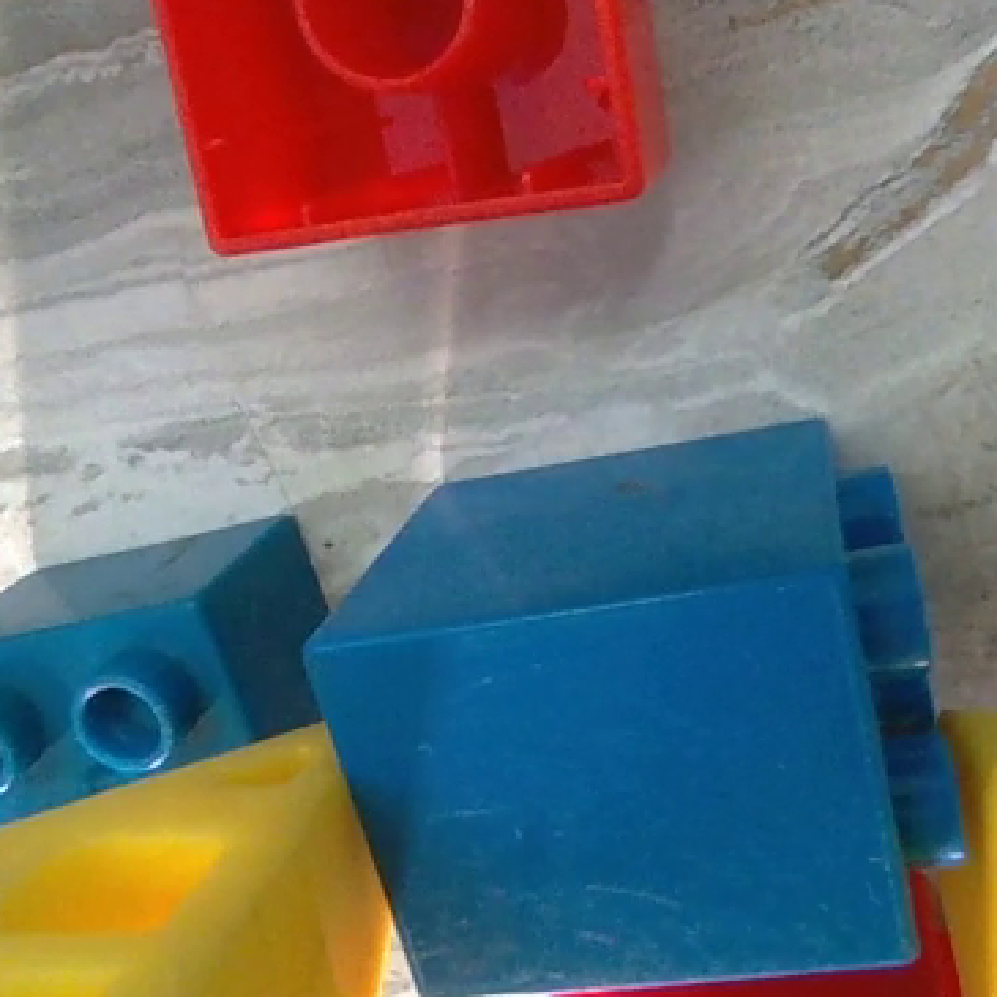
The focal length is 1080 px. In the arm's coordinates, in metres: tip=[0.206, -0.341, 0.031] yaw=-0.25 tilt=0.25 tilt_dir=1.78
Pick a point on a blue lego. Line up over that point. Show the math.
Blue lego: at (621, 684)
Spot straight below the gripper: (659, 773)
Gap right in the picture ≈ 0.000 m
Gap up in the picture ≈ 0.017 m
Picture right, in the arm's axes = (cos(yaw), sin(yaw)) = (cos(-0.25), sin(-0.25)) = (0.969, -0.247)
Picture up, in the arm's axes = (-sin(yaw), cos(yaw)) = (0.247, 0.969)
Move = gap right × picture right + gap up × picture up = 0.000 × (0.969, -0.247) + 0.017 × (0.247, 0.969) = (0.004, 0.016) m
Target = tip + move = (0.206, -0.341) + (0.004, 0.016) = (0.210, -0.325) m
Distance to move = √(0.004² + 0.016²) = 0.016 m
Already lined up (within 0.02 m)? 0.016 < 0.02, so yes
